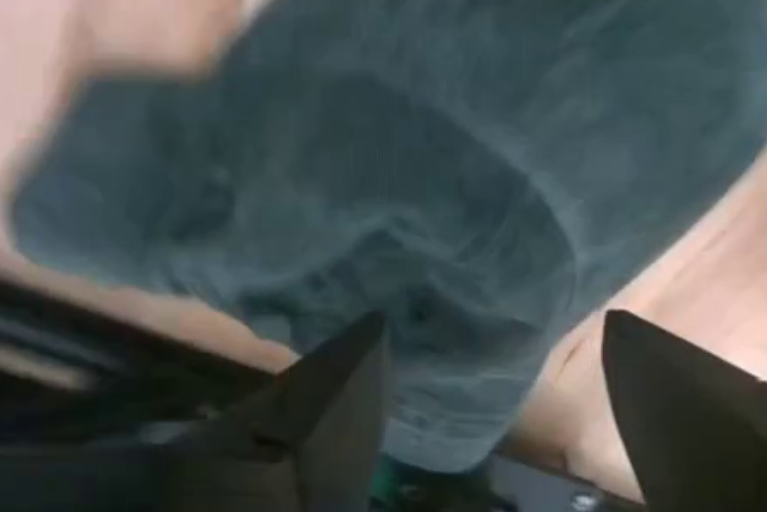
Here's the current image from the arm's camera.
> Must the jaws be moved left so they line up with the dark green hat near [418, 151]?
yes
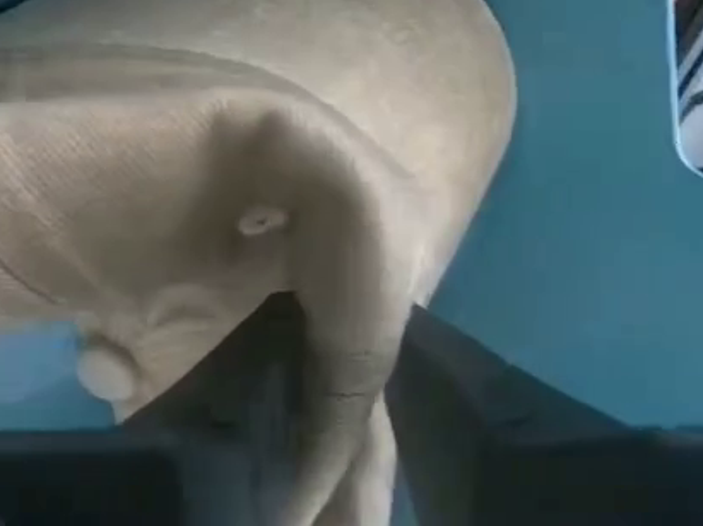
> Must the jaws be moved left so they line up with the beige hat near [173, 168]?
yes
